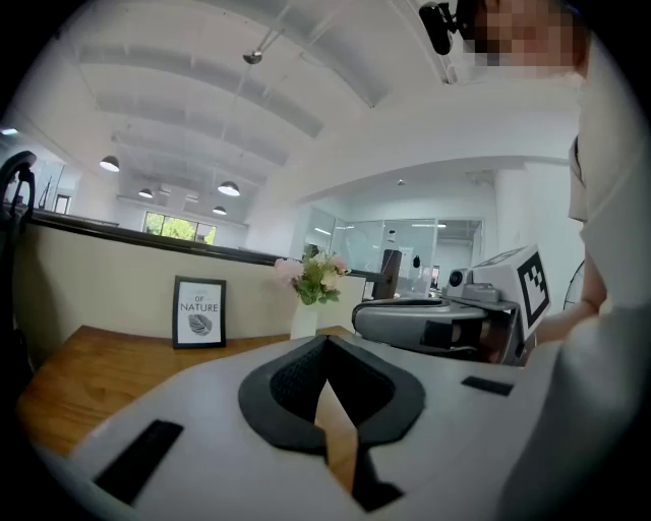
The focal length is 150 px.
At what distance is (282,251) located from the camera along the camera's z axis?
3276mm

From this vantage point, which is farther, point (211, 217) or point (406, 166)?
point (211, 217)

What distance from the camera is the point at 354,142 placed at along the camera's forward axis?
1.926 metres

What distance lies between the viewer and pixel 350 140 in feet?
6.526

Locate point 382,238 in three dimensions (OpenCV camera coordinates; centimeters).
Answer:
(133.1, -50.1, 348.0)

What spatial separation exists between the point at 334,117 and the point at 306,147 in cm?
91.0

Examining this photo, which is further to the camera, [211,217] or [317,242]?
[211,217]

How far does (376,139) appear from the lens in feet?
5.357

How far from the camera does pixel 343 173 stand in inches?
80.23

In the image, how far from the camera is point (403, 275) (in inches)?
120.63

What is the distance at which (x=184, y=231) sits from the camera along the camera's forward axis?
13.051ft

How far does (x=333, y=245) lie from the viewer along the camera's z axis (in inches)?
159.74

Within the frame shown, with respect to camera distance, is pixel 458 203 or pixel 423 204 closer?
pixel 458 203

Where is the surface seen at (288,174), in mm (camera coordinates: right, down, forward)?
(-897, -2013, 3293)

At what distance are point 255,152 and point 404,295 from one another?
4753mm

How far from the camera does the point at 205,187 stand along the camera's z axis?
424.8cm

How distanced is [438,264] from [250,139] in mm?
5386

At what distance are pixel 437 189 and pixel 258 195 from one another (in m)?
4.911

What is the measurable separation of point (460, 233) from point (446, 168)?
2829mm

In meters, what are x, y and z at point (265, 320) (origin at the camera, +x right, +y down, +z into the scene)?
(-0.218, 0.218, 0.513)

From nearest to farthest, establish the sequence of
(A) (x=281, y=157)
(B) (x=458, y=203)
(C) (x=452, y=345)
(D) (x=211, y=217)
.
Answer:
(C) (x=452, y=345) → (B) (x=458, y=203) → (A) (x=281, y=157) → (D) (x=211, y=217)

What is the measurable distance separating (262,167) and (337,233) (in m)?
2.751

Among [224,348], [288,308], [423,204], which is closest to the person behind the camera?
[224,348]
